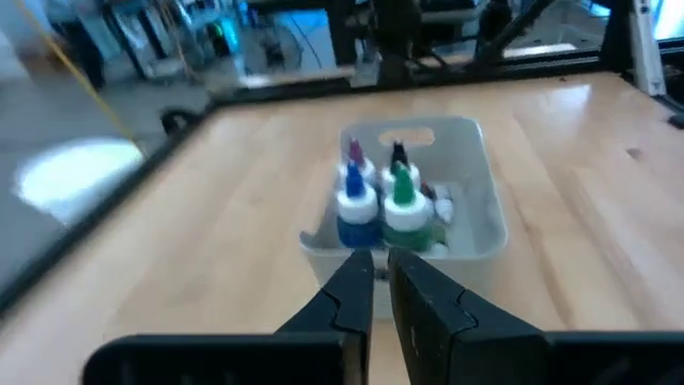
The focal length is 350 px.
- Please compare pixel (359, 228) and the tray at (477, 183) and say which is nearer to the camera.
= pixel (359, 228)
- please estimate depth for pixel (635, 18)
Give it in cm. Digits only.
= 50.6
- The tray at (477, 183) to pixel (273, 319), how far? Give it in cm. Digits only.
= 21.2
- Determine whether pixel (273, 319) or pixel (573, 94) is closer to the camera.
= pixel (273, 319)
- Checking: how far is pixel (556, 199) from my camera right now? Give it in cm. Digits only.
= 34.6
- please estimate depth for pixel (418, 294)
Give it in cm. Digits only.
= 7.6
